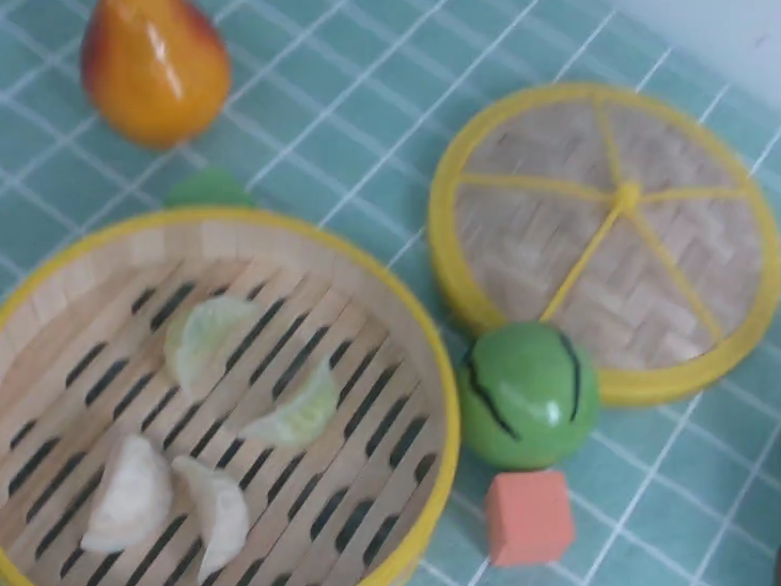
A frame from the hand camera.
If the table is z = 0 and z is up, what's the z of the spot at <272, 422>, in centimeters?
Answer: 4.8 cm
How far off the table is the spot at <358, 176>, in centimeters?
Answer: 0.0 cm
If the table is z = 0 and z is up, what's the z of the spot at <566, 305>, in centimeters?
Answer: 3.9 cm
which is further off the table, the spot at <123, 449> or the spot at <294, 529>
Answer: the spot at <123, 449>
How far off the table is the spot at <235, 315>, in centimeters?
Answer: 4.4 cm
